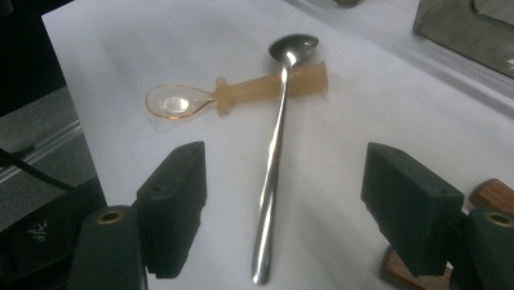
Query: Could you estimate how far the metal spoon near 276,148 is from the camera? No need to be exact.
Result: The camera is 18 centimeters from the metal spoon near 276,148.
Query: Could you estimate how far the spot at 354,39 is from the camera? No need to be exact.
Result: The camera is 22 centimeters from the spot at 354,39.
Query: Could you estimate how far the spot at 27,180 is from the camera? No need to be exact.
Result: The camera is 108 centimeters from the spot at 27,180.
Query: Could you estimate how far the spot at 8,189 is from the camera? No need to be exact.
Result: The camera is 108 centimeters from the spot at 8,189.
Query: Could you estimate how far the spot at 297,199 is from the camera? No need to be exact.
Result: The camera is 16 centimeters from the spot at 297,199.
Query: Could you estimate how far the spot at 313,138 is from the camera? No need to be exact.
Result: The camera is 18 centimeters from the spot at 313,138.
